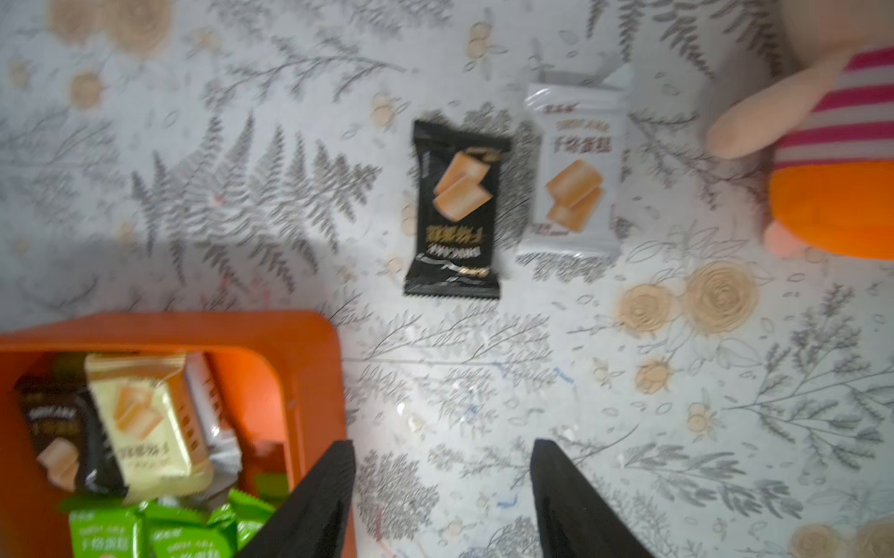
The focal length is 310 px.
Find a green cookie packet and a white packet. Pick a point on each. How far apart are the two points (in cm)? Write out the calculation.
Green cookie packet: at (240, 518), depth ≈ 18.5 cm
White packet: at (579, 115), depth ≈ 15.3 cm
Offset across the image ≈ 27.8 cm
Depth offset = 18.5 − 15.3 = 3.2 cm
Distance = √(offset across the image² + depth offset²) = √(27.8² + 3.2²) = 28.0 cm
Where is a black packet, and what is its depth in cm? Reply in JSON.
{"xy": [451, 264], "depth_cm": 16.7}
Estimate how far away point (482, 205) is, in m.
0.16
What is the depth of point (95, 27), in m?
0.18
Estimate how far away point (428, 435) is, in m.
0.20
